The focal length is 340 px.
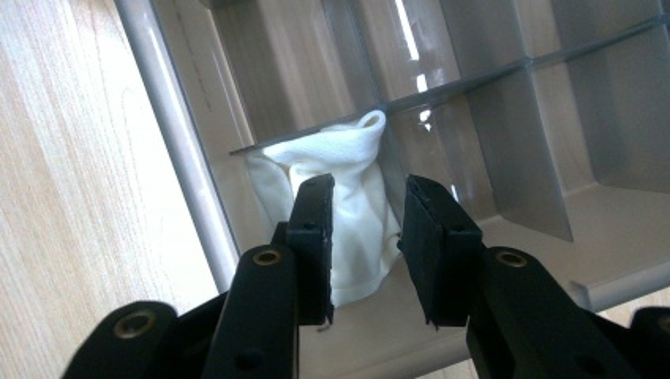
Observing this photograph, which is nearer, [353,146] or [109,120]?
[353,146]

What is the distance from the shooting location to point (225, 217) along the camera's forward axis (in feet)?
0.322

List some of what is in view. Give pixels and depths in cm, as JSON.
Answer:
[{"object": "crumpled white cloth", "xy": [348, 153], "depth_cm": 11.9}]

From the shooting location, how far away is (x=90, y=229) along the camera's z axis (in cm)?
16.9

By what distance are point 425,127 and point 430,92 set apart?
0.022m

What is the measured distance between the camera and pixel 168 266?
174 mm

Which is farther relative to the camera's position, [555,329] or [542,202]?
[542,202]

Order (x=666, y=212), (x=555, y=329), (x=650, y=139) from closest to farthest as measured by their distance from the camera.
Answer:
(x=555, y=329), (x=666, y=212), (x=650, y=139)

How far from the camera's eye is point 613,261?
118 mm

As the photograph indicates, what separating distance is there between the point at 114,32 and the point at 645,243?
240 millimetres

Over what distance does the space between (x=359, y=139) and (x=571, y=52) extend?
0.141 m

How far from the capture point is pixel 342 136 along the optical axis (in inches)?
4.52

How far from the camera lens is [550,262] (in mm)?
131

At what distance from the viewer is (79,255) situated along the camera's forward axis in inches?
6.67

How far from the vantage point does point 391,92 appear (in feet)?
0.584

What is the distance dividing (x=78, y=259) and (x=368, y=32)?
7.29 inches

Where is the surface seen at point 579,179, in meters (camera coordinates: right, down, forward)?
(0.138, -0.006, 0.192)

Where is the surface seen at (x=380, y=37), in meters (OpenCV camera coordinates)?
(0.023, -0.078, 0.175)
